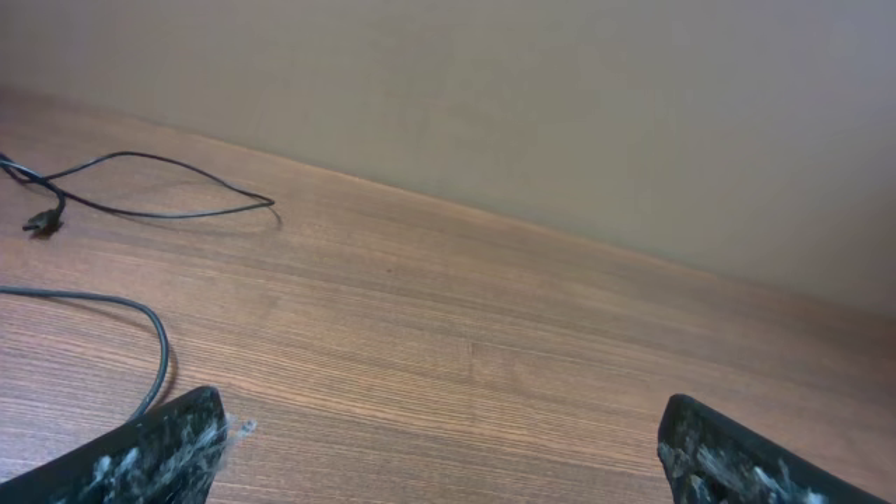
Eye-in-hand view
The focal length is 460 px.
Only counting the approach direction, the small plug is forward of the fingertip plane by 25.9 cm.
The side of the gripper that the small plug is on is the left.
